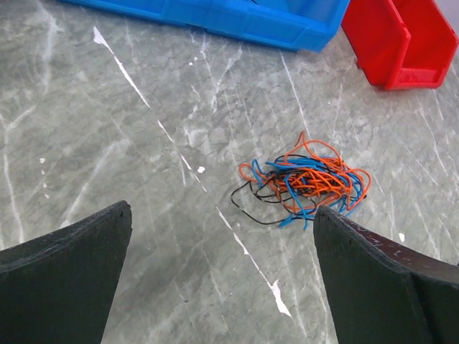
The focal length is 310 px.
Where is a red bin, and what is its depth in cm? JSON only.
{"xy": [401, 35], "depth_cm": 38.0}
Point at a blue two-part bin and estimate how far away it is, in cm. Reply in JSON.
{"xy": [293, 24], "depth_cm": 33.8}
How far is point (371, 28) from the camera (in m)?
0.421
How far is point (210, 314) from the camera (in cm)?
24.3
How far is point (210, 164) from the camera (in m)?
0.294
